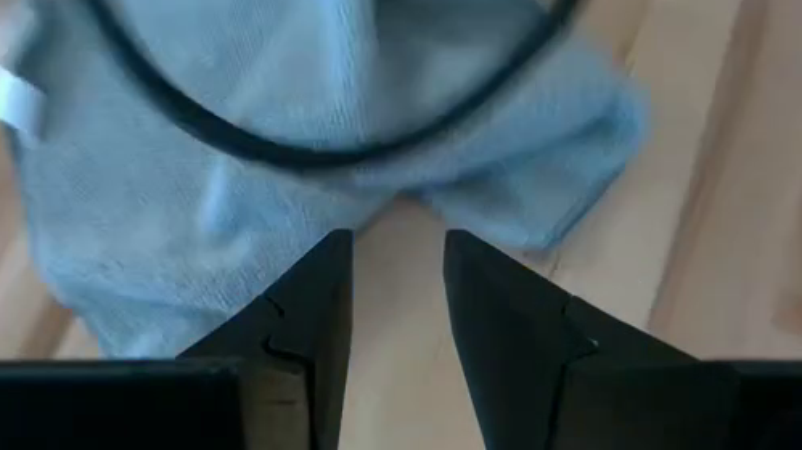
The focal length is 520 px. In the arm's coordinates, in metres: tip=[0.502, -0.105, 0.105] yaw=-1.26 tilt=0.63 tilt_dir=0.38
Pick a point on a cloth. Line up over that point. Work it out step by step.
Cloth: pixel (325, 24)
Spot straight below the gripper: (399, 286)
Gap right in the picture ~ -0.030 m
Gap up in the picture ~ 0.112 m
Picture right, in the arm's axes = (cos(yaw), sin(yaw)) = (cos(-1.26), sin(-1.26)) = (0.306, -0.952)
Picture up, in the arm's axes = (-sin(yaw), cos(yaw)) = (0.952, 0.306)
Move = gap right * picture right + gap up * picture up = -0.030 * (0.306, -0.952) + 0.112 * (0.952, 0.306) = (0.097, 0.063) m
Target = tip + move = (0.502, -0.105) + (0.097, 0.063) = (0.599, -0.042) m
Length of the move = sqrt(0.097**2 + 0.063**2) = 0.116 m
Lined up before the move (within 0.02 m)? 0.116 >= 0.02, so no
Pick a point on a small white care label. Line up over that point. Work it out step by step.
Small white care label: pixel (10, 97)
Spot straight below the gripper: (399, 286)
Gap right in the picture ~ -0.180 m
Gap up in the picture ~ 0.087 m
Picture right, in the arm's axes = (cos(yaw), sin(yaw)) = (cos(-1.26), sin(-1.26)) = (0.306, -0.952)
Picture up, in the arm's axes = (-sin(yaw), cos(yaw)) = (0.952, 0.306)
Move = gap right * picture right + gap up * picture up = -0.180 * (0.306, -0.952) + 0.087 * (0.952, 0.306) = (0.028, 0.198) m
Target = tip + move = (0.502, -0.105) + (0.028, 0.198) = (0.530, 0.093) m
Length of the move = sqrt(0.028**2 + 0.198**2) = 0.200 m
Lined up before the move (within 0.02 m)? 0.200 >= 0.02, so no
